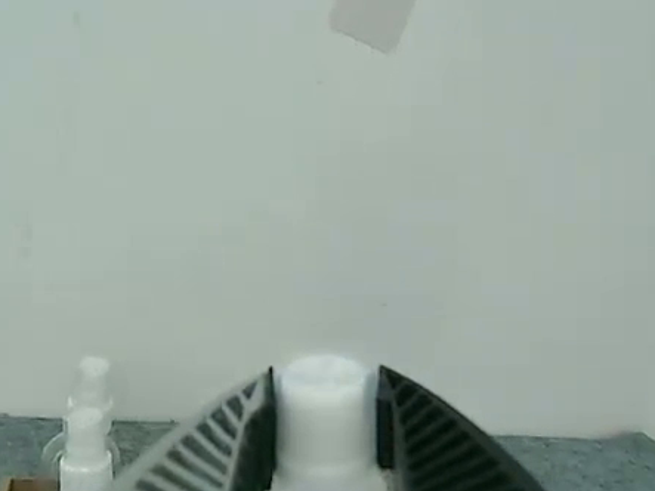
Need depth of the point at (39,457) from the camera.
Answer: 497 mm
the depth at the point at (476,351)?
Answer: 682 mm
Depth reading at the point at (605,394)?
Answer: 777 mm
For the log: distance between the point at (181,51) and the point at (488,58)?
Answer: 249 mm
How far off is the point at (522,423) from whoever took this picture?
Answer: 748 mm
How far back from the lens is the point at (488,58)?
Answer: 556 mm
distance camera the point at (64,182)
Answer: 487 mm
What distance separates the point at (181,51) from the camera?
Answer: 478 mm
